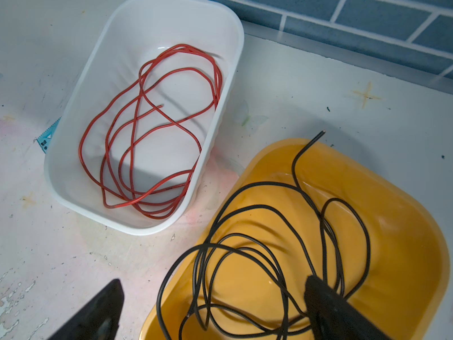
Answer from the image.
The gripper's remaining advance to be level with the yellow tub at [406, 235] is 6.6 centimeters.
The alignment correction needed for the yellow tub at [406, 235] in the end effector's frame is 17.3 centimeters right and 3.0 centimeters down.
